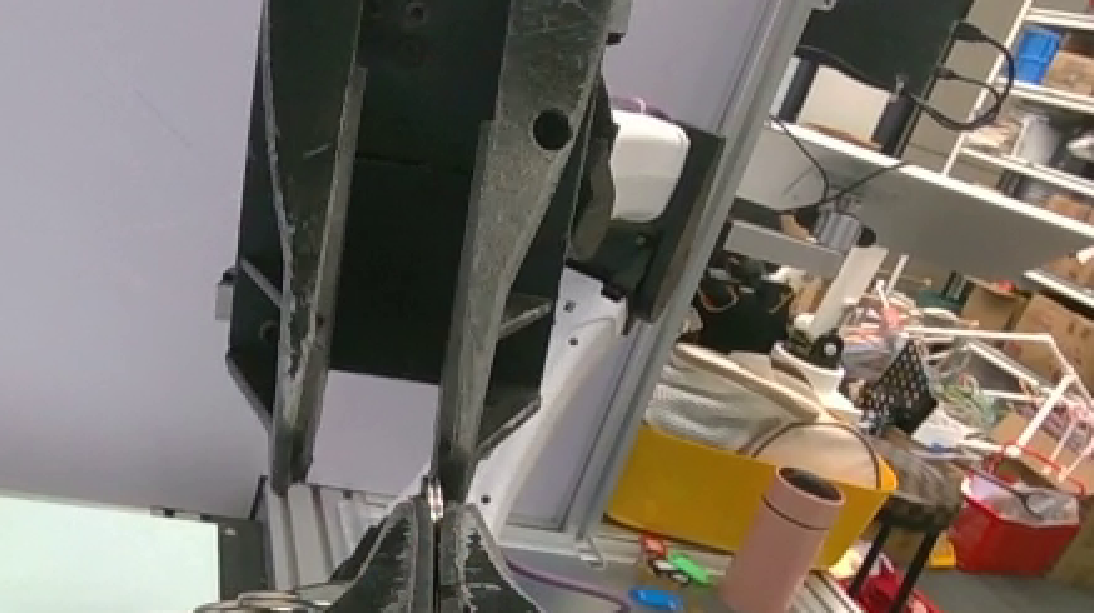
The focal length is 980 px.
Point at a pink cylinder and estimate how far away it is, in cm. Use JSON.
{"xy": [802, 504], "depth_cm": 85.2}
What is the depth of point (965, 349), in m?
4.216
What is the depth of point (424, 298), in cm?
23.6
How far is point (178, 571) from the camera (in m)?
0.718
